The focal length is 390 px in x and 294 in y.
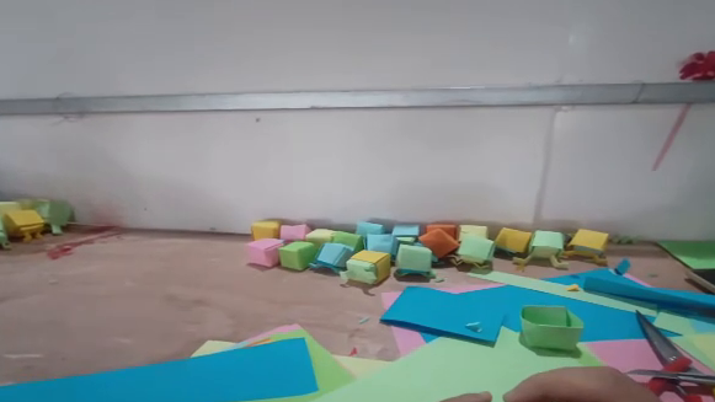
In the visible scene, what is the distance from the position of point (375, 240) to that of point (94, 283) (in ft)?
1.271

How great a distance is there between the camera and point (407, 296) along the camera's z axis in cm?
44.3

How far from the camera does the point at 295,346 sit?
1.187ft

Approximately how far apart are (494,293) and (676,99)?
38.4 cm

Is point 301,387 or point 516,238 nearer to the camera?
point 301,387

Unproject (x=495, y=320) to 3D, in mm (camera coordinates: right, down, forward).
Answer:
(143, 164, 379)

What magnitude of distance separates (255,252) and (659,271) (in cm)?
54.0

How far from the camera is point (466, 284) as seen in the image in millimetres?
465

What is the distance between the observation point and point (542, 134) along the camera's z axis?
1.869 feet

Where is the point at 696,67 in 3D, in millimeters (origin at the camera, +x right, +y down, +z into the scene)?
(408, -209, 484)

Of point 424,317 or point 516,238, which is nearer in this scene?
point 424,317

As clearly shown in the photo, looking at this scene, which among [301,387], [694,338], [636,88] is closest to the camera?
[301,387]

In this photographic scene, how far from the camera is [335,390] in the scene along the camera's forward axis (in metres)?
0.292

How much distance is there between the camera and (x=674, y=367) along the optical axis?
0.288 metres

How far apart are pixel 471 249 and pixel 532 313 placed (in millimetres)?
163

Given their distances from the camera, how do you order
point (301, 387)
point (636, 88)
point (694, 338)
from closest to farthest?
point (301, 387) → point (694, 338) → point (636, 88)

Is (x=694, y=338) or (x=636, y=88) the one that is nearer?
(x=694, y=338)

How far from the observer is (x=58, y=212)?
76.9 cm

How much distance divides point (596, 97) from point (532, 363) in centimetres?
43.2

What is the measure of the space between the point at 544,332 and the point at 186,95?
0.635 m

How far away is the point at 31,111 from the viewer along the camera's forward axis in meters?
0.679

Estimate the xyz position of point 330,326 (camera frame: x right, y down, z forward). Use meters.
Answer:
(-0.028, 0.175, 0.392)

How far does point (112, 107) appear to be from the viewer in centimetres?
66.1
